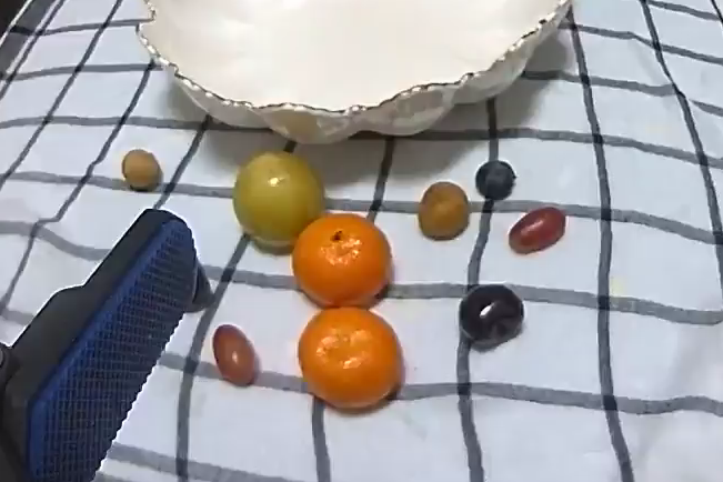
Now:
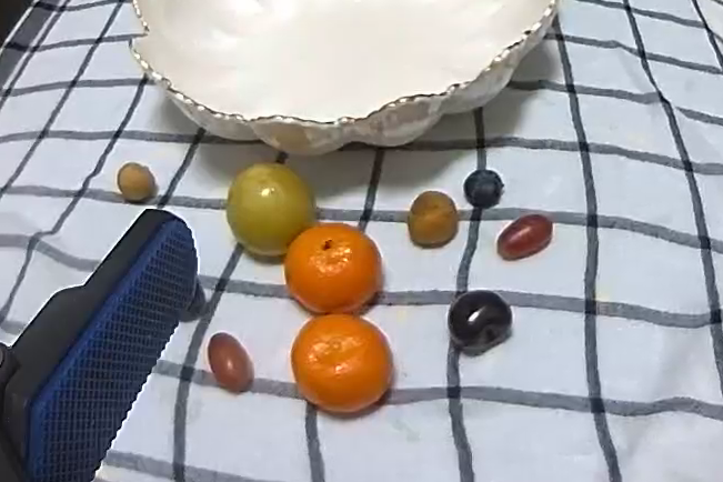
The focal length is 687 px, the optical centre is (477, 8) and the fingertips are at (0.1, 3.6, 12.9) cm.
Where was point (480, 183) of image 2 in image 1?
[492, 174]
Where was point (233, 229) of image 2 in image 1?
[240, 218]
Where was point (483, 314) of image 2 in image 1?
[494, 308]
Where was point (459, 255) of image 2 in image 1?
[470, 248]
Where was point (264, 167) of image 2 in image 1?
[273, 155]
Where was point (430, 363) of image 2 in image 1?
[440, 358]
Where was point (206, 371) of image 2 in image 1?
[210, 364]
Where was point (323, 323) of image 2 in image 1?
[332, 316]
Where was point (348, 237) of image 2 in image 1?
[358, 227]
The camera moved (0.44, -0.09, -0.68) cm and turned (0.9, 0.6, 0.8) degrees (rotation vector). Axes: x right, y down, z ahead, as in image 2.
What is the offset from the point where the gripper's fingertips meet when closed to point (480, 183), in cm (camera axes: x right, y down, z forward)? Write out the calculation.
In image 1: (492, 174)
Lens distortion: small
With the camera's turn undone = (492, 174) rotated by (-0.9, -0.6, -0.8) degrees = (487, 185)
Parallax in x = 487 - 480 = 7 px, too small to triangulate
Estimated depth ≈ 36.0 cm
Right of the camera ≈ 0.1 cm
Down from the camera ≈ 9.4 cm
Offset = (right, down, depth) - fingertips = (0.1, 9.4, 36.0) - (0.1, 3.6, 12.9) = (0.0, 5.8, 23.1) cm
Between the fingers? no
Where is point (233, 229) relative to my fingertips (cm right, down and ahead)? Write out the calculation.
In image 1: (240, 218)
Lens distortion: too large to triangulate
Estimated depth ≈ 32.0 cm
Right of the camera ≈ -12.4 cm
Down from the camera ≈ 11.2 cm
Offset = (right, down, depth) - fingertips = (-12.4, 11.2, 32.0) - (0.1, 3.6, 12.9) = (-12.5, 7.6, 19.1) cm
Between the fingers? no
